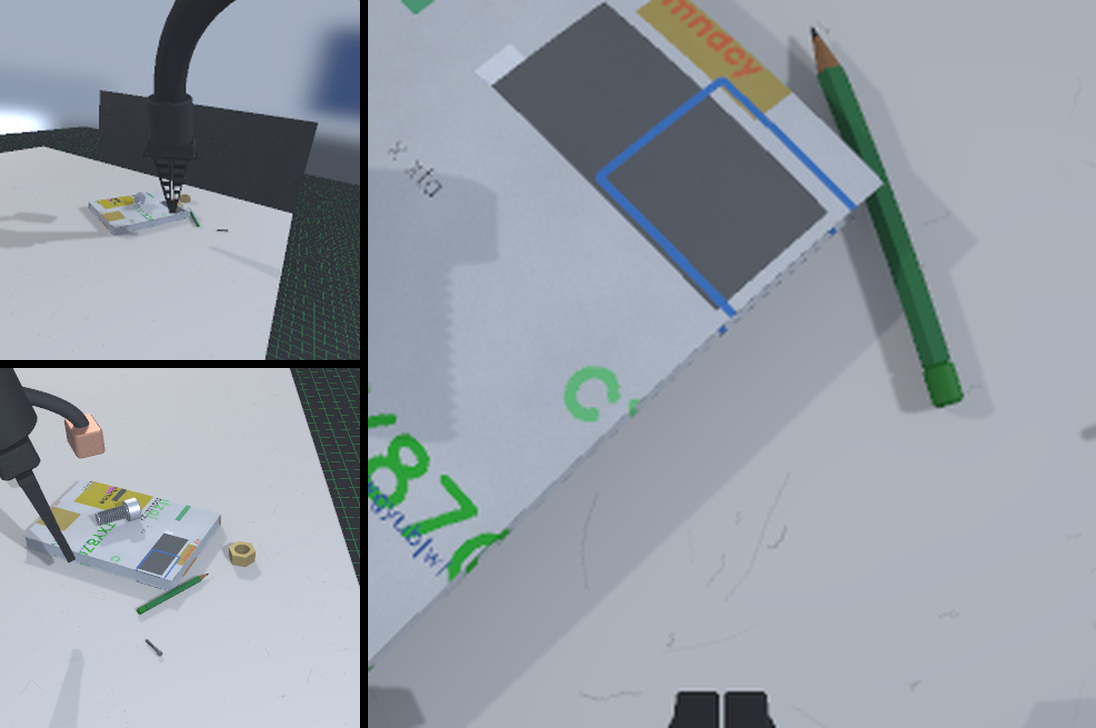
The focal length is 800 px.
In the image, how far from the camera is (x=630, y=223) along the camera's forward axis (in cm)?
14.9

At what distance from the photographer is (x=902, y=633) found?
15.9cm

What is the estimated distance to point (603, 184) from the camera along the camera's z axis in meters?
0.149

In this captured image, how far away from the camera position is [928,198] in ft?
0.575

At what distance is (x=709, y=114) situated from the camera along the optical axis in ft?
0.506

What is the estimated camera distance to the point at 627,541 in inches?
6.12

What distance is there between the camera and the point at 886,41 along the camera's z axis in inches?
7.13

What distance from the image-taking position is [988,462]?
0.167m

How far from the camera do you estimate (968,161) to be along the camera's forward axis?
0.178 m
